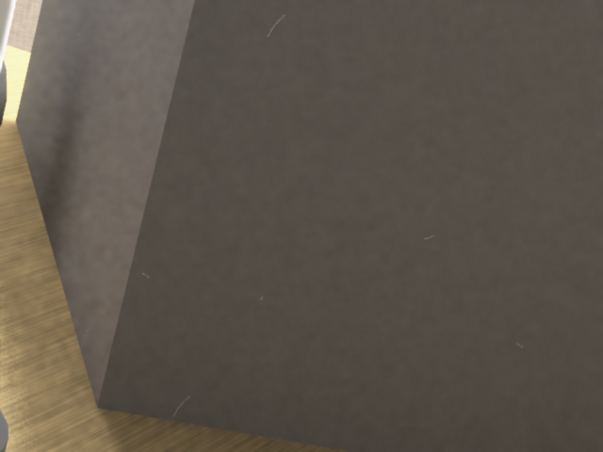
1. What is the true 3D distance from the surface at (57, 344) to the surface at (556, 88)? Roughly is fine.
6 inches.
2. How far does the camera sit from the surface at (25, 41)? Roughly is fine.
118 inches.
3. If I'm looking through this camera, how far away is the surface at (46, 29)? Roughly is fine.
31 inches.
4. How much distance separates the camera from the surface at (517, 220)? Roughly is fine.
21 inches.
5. So is the surface at (556, 88) further from the camera than 13 inches, would you say? Answer yes or no.
Yes.
6. Using depth, how far is the surface at (324, 126) from the surface at (25, 41)? Roughly is fine.
99 inches.
